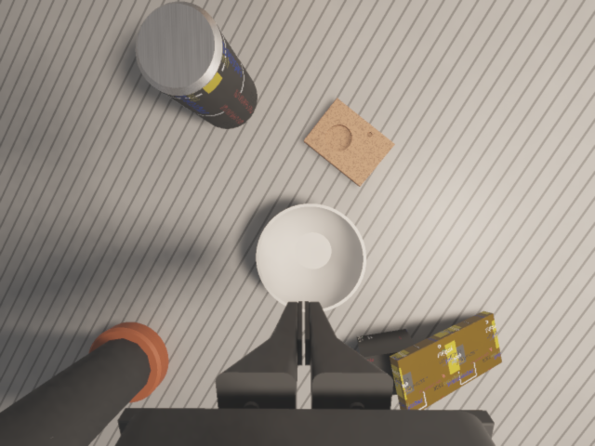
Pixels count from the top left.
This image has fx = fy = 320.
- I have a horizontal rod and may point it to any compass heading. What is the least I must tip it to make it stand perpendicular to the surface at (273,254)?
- 33 deg
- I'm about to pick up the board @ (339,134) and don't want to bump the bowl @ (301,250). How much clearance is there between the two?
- 46 mm
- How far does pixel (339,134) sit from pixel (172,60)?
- 172 mm
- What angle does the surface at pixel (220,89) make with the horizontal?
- 90 deg
